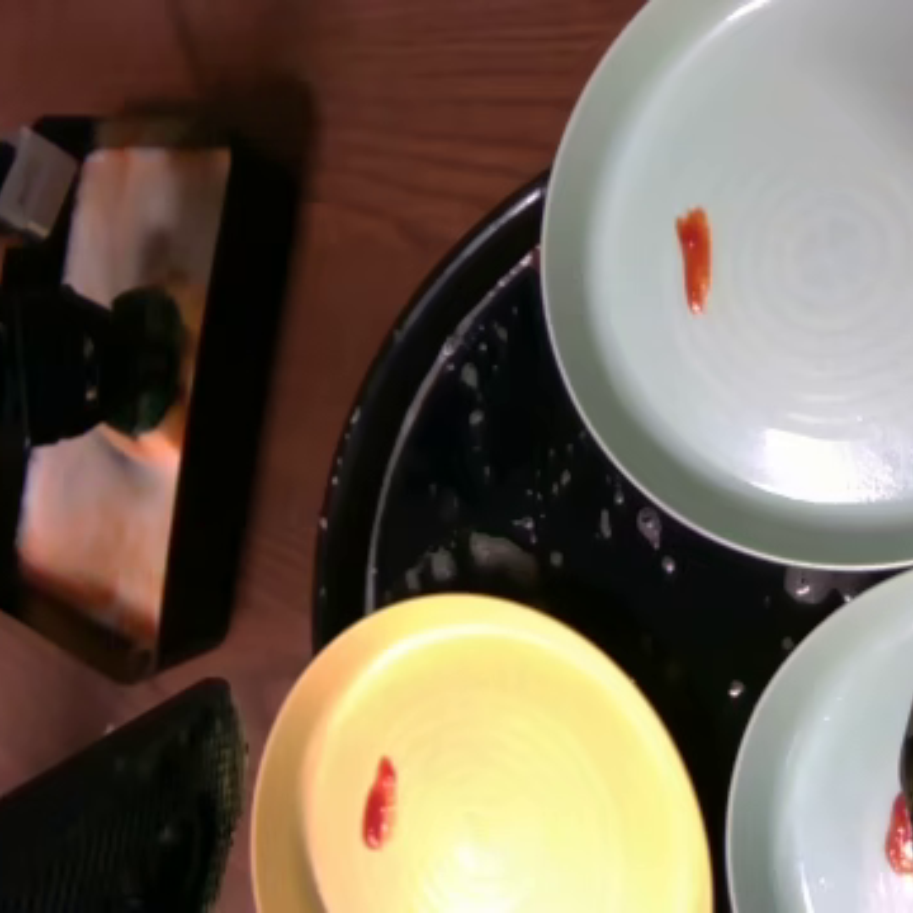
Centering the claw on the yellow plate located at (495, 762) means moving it 1.0 inches to the left and 6.4 inches down.
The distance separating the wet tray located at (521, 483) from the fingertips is 8.9 inches.
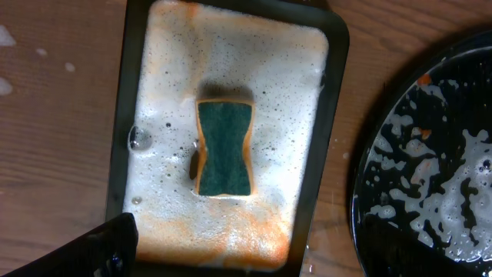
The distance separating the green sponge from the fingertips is 5.3 inches.
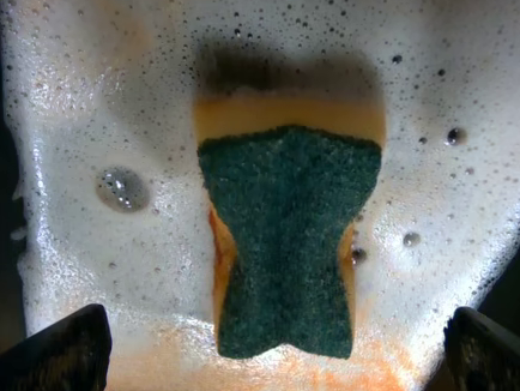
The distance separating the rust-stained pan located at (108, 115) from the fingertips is 3.1 inches.
